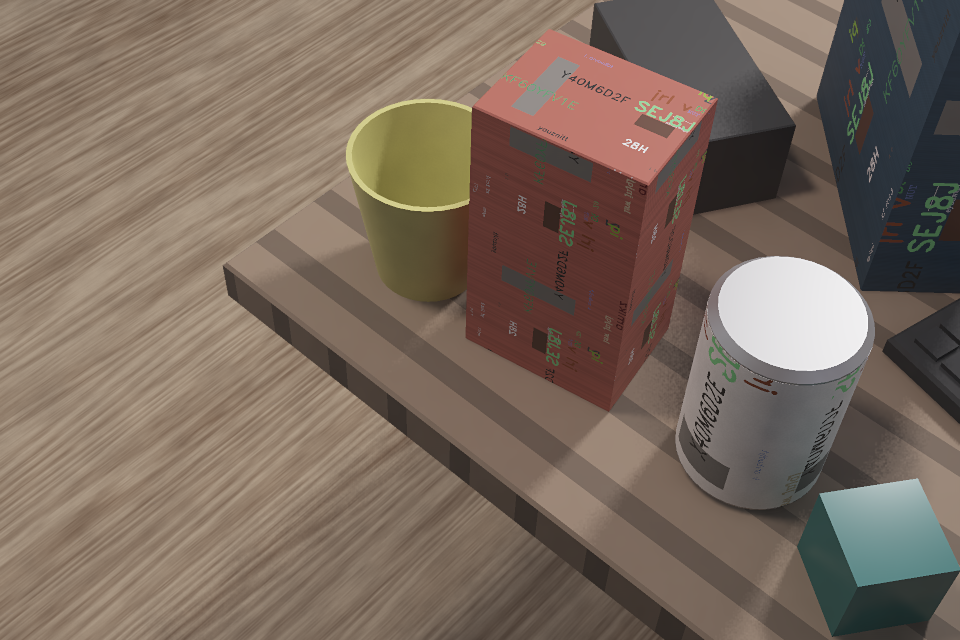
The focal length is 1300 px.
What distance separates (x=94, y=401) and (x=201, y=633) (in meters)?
0.312

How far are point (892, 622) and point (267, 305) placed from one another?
363 millimetres

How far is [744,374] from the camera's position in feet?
1.854

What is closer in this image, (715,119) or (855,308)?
(855,308)

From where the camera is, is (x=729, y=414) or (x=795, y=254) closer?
(x=729, y=414)

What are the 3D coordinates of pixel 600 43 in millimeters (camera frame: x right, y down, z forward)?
(74, -170, 803)

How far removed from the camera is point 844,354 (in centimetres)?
56.2

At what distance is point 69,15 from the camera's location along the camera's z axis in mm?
1846

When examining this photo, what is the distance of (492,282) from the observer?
0.656 m

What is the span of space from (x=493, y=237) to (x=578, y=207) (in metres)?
0.062

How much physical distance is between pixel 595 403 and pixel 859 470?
13.6 cm

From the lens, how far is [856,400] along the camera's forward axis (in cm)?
68.4

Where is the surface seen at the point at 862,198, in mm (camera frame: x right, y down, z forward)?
(215, -68, 733)

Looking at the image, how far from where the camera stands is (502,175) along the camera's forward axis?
597mm

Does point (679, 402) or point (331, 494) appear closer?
point (679, 402)

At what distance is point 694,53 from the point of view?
0.770 metres

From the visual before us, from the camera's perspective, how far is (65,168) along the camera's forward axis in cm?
164.9

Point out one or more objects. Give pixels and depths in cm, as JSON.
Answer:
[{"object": "box", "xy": [580, 213], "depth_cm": 58.4}, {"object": "can", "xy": [771, 380], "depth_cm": 55.8}]
